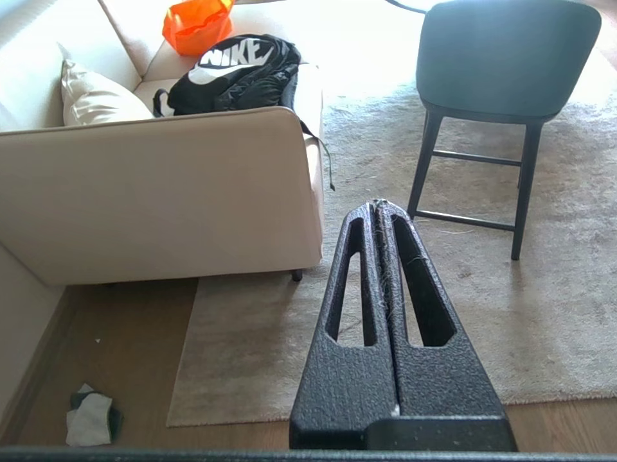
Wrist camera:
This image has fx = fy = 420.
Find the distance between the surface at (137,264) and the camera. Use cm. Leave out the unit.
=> 121
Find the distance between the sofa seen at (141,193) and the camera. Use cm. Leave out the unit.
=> 101
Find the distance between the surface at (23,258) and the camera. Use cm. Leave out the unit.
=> 120
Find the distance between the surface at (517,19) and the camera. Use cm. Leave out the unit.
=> 83
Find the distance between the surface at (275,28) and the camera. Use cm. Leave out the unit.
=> 188
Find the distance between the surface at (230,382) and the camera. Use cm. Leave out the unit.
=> 117
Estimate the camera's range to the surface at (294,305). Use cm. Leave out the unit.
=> 130
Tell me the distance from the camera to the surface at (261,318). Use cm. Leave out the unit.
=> 129
